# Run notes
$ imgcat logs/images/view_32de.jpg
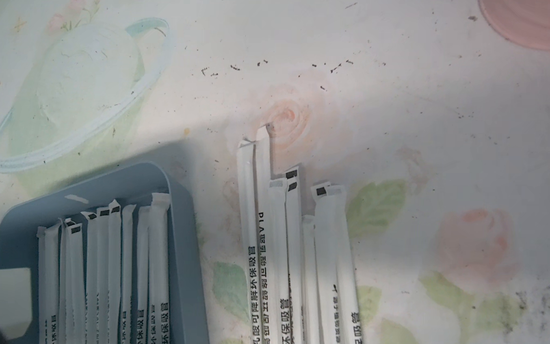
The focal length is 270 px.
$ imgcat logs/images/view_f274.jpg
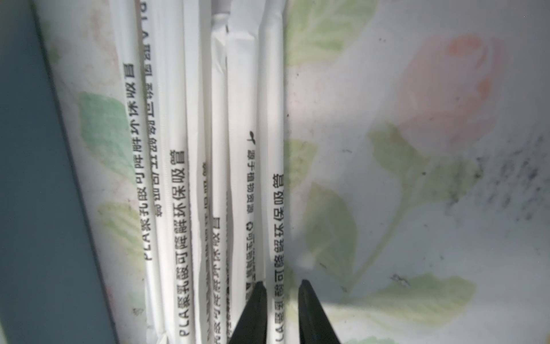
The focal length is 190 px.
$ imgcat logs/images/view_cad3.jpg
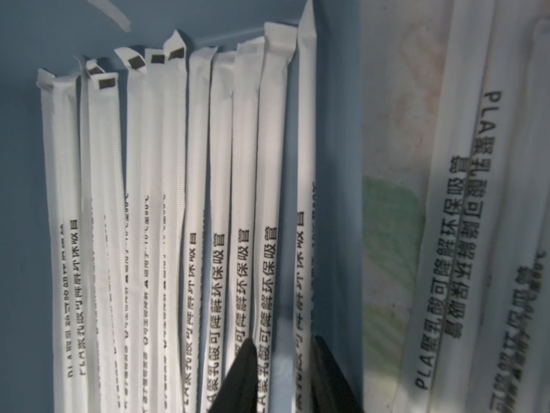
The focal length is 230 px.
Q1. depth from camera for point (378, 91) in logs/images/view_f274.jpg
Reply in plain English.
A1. The depth is 8.6 cm.

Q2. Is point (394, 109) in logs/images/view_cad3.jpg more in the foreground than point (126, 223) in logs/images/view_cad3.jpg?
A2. yes

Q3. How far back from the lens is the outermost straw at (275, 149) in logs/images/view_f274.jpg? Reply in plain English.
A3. Its depth is about 9.2 cm.

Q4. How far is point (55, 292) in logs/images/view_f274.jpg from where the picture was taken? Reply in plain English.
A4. Roughly 9.4 cm.

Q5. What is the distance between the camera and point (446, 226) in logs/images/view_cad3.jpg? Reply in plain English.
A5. 9.5 cm.

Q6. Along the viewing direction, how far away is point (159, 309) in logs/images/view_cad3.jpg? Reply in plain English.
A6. Depth: 12.1 cm.

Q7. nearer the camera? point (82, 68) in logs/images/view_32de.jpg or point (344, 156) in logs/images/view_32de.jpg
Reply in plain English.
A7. Point (344, 156) in logs/images/view_32de.jpg, by the look of it.

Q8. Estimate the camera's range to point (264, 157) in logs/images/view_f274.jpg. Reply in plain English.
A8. Maybe 9.4 cm.

